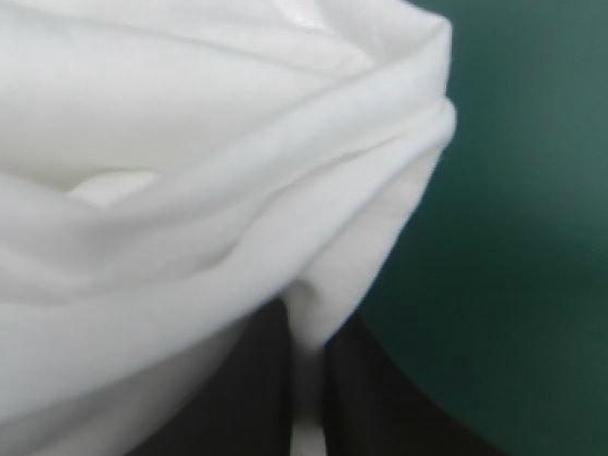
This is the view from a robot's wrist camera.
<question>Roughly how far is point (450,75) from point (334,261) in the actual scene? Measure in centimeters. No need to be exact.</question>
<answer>4</answer>
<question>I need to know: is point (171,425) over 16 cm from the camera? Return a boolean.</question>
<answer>false</answer>
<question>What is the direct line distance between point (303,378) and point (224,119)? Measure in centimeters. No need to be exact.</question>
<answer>5</answer>
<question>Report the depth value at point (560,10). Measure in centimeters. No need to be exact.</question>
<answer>9</answer>
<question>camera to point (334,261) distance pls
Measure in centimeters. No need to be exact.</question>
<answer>11</answer>
